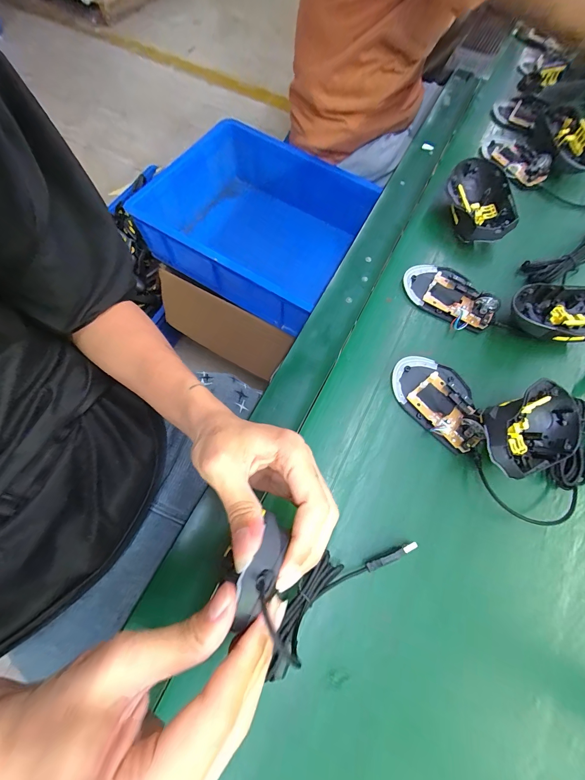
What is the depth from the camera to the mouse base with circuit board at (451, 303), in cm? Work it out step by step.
Opposite edges: (404, 272), (492, 321)
Real size across the view ≈ 11.8 cm
Size in the image = √((492 - 404)² + (321 - 272)²) = 101 px
Focal length ≈ 300 px
Distance = focal length · real size / size in the image = 300 · 11.8 / 101 = 35.0 cm
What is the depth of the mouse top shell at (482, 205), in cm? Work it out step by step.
Opposite edges: (480, 157), (480, 241)
Real size across the view ≈ 11.1 cm
Size in the image = 241 - 157 = 84 px
Distance = focal length · real size / size in the image = 300 · 11.1 / 84 = 39.6 cm
